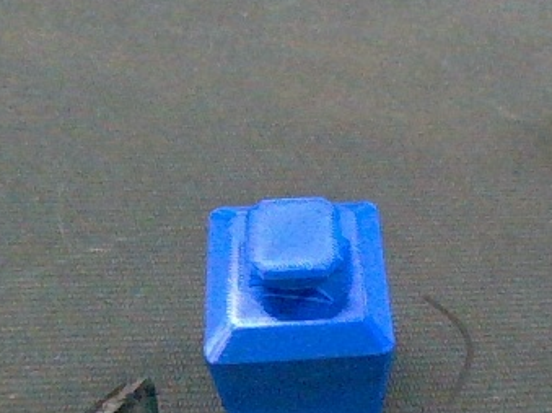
how far away is the spot at pixel (88, 31) from the camera in this shot
1: 777 millimetres 2: 522 millimetres 3: 236 millimetres 4: 351 millimetres
=> 4
depth from camera for the spot at pixel (166, 321)
1: 152 millimetres 2: 244 millimetres
=> 2
Please determine whether the spot at pixel (305, 340) is closer to the camera than the spot at pixel (96, 230).
1: No 2: Yes
=> 2
Tell me the distance from the camera to the spot at pixel (95, 360).
1: 702 millimetres 2: 237 millimetres 3: 1209 millimetres 4: 407 millimetres
=> 2
Estimate the distance between the camera and the spot at pixel (179, 335).
1: 87 millimetres 2: 399 millimetres 3: 240 millimetres 4: 144 millimetres
=> 3
What's the camera's distance to the spot at pixel (477, 321)?
1: 429 millimetres 2: 128 millimetres 3: 234 millimetres 4: 786 millimetres
=> 3
